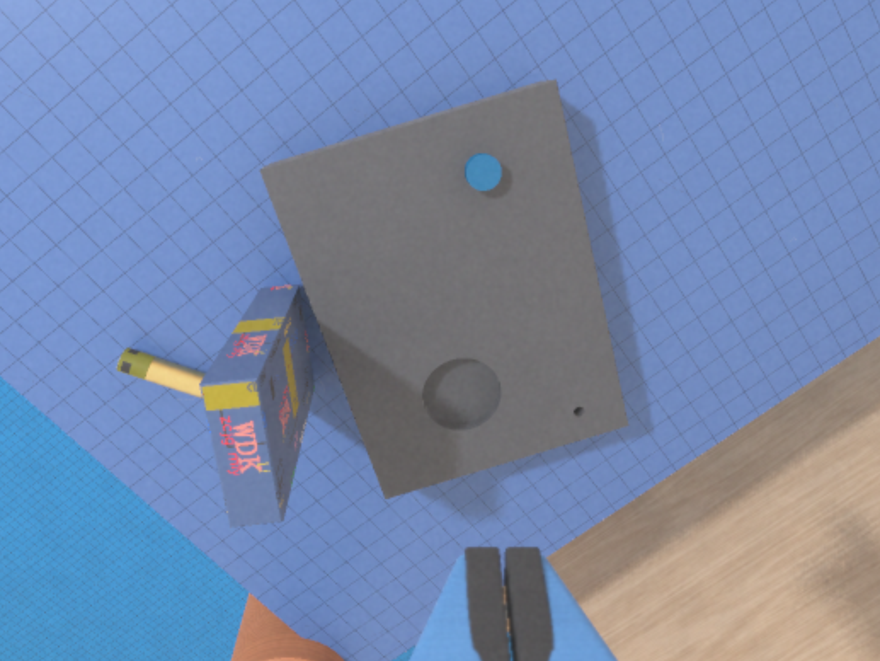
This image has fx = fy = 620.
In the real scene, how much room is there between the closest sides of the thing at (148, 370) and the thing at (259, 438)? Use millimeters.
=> 35
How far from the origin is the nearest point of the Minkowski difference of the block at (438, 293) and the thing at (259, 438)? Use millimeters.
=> 9
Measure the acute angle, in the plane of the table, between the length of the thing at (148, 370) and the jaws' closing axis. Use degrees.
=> 24
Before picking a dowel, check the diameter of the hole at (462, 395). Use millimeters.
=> 45
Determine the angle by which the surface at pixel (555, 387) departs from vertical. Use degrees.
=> 90
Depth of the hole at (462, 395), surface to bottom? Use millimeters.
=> 9
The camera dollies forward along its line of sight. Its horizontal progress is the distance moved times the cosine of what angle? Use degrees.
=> 69
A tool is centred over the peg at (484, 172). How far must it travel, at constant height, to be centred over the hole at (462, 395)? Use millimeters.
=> 125
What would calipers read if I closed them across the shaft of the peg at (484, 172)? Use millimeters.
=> 18
